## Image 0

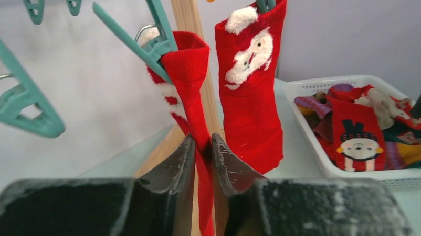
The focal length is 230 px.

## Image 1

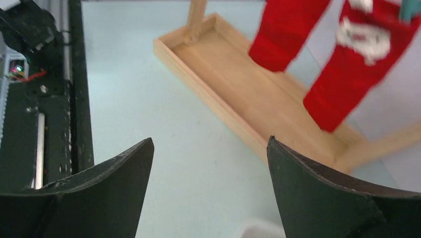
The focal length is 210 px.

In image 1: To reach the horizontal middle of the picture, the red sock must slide left.
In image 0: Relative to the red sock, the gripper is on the left.
